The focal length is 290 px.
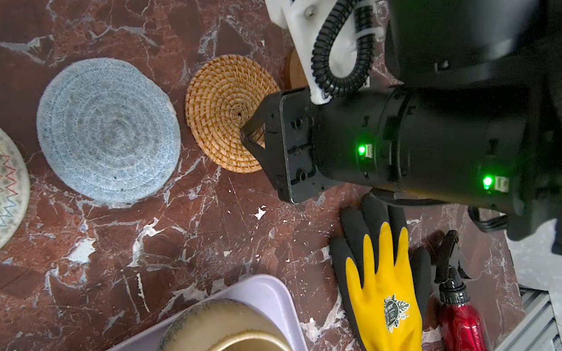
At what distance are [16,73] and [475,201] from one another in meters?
0.298

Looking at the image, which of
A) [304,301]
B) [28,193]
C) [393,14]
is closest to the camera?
[393,14]

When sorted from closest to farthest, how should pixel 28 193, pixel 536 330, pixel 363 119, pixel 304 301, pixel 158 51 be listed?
1. pixel 363 119
2. pixel 28 193
3. pixel 158 51
4. pixel 304 301
5. pixel 536 330

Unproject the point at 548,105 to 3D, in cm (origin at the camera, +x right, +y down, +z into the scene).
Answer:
(9.0, -2.1, 11.5)

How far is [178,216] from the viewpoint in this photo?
248mm

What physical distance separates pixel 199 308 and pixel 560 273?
622 millimetres

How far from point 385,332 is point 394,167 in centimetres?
22.1

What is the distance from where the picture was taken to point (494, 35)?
0.109 m

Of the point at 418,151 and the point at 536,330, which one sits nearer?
the point at 418,151

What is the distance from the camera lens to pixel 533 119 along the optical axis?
11.7 cm

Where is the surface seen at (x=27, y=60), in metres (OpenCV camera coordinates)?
(-0.191, -0.080, 0.208)

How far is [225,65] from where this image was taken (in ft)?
0.951

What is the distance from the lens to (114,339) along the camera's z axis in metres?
0.207

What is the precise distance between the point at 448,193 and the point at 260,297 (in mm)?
189

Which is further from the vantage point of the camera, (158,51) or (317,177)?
(158,51)

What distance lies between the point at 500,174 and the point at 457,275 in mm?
312

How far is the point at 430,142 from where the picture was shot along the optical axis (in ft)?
0.472

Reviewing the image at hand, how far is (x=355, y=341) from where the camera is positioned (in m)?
0.328

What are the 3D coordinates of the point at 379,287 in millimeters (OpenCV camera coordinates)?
(103, 114, 320)

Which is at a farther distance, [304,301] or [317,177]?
[304,301]

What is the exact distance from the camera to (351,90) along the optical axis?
0.186 meters

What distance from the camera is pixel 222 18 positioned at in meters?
0.300
